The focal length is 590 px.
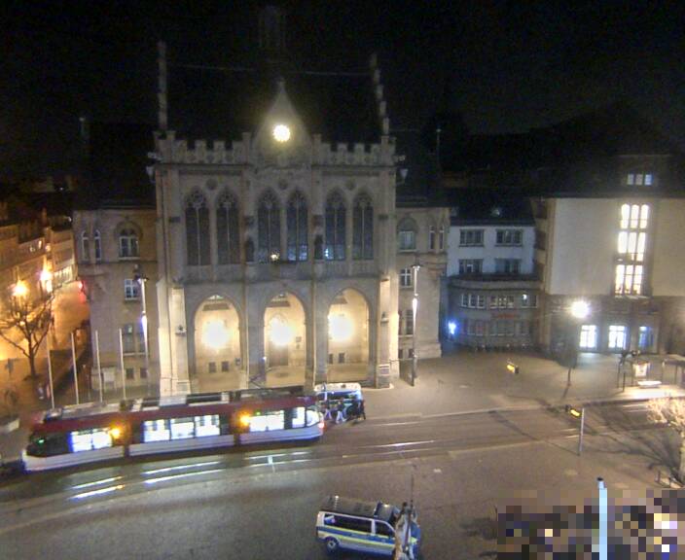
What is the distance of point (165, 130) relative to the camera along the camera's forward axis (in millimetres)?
41562

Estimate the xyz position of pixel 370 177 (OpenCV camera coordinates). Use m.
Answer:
(2.11, -7.81, 45.00)

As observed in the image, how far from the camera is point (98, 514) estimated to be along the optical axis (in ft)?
94.2

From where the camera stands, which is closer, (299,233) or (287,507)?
(287,507)

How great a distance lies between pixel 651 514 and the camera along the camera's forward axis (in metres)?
24.0

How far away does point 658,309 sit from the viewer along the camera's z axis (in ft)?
174

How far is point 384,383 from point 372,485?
15.4 m

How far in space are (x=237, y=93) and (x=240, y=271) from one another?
46.4 ft

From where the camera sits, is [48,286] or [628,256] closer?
[628,256]

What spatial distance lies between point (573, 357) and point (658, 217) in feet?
48.1

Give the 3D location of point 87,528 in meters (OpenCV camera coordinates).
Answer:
(-11.90, 11.58, 27.58)

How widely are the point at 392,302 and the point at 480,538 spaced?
2355cm

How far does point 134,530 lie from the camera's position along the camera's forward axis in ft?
89.9

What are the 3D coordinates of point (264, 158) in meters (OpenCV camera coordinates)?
(-5.64, -8.72, 42.59)

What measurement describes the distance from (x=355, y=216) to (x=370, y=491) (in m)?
21.9

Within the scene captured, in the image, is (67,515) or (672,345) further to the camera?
(672,345)

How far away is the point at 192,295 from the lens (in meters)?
43.2

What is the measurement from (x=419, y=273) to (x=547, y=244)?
41.6 feet

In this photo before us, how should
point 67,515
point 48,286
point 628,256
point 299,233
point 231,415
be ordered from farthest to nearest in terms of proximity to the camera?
point 48,286 > point 628,256 > point 299,233 > point 231,415 > point 67,515

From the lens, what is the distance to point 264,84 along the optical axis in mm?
46719

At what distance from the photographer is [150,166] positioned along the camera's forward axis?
42.1m

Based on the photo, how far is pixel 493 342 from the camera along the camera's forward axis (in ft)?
186

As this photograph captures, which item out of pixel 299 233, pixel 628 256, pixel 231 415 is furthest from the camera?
pixel 628 256
